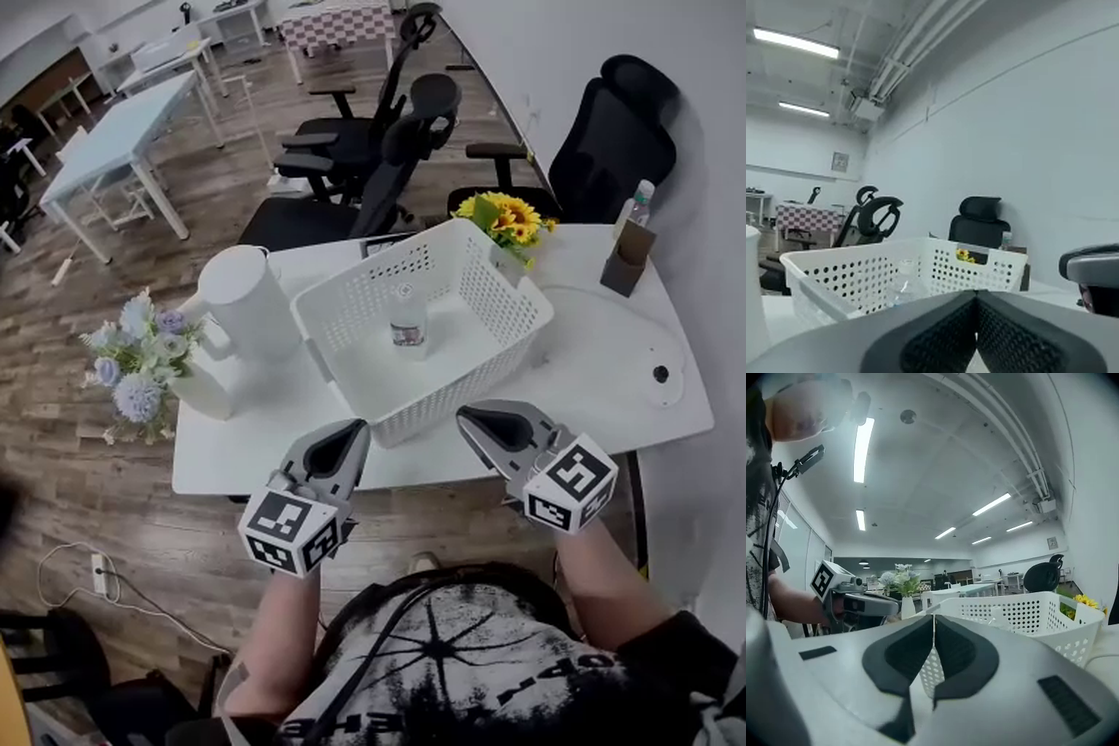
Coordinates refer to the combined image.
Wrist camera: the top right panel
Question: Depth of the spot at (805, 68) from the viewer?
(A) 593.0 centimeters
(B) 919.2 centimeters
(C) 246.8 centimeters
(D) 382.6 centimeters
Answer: (D)

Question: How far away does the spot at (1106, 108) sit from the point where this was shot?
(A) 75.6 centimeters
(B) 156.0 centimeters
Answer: (A)

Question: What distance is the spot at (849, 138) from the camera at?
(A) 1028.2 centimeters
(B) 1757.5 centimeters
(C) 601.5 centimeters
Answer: (C)

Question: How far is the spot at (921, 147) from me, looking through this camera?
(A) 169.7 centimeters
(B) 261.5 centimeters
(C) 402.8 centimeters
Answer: (B)

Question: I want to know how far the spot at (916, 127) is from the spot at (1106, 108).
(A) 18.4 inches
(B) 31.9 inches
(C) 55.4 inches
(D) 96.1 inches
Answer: (D)

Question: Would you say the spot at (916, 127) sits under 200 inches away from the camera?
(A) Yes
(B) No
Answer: (A)

